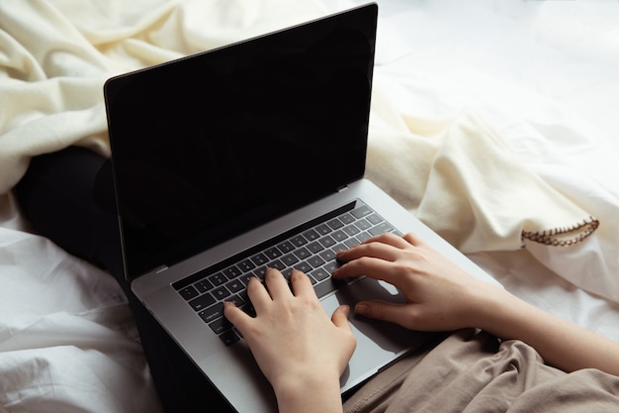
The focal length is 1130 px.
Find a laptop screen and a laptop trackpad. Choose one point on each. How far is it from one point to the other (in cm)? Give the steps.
Laptop screen: pixel (237, 136), depth: about 127.6 cm
Laptop trackpad: pixel (377, 327), depth: about 123.8 cm
Difference in the image plane: about 26.3 cm
Depth difference = 127.6 - 123.8 = 3.8 cm
Distance = sqrt(difference in the image plane^2 + depth difference^2) = sqrt(26.3^2 + 3.8^2) = 26.6 cm
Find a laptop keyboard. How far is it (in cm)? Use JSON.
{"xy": [281, 257], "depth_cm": 130.7}
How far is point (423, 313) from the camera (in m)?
1.213
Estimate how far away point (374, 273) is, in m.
1.249
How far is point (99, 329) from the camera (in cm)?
132.7
